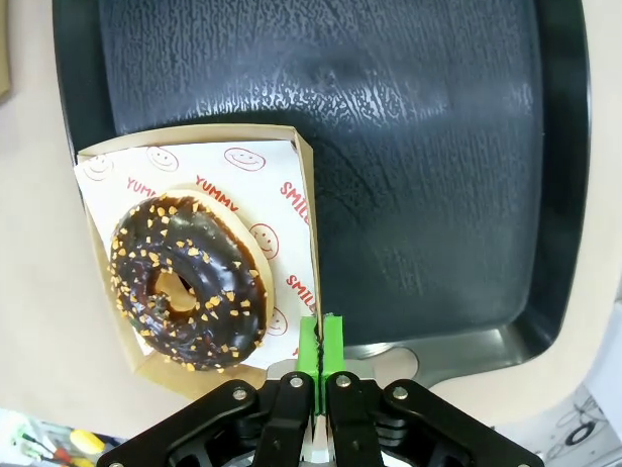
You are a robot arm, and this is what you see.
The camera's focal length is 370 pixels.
1. Find the depth of point (534, 276). Roughly is fine.
215 mm
2. Find the depth of point (534, 250). Roughly is fine.
210 mm
3. Find the depth of point (561, 235). Roughly is fine.
188 mm
4. Find the depth of point (38, 258). Roughly is fine.
232 mm
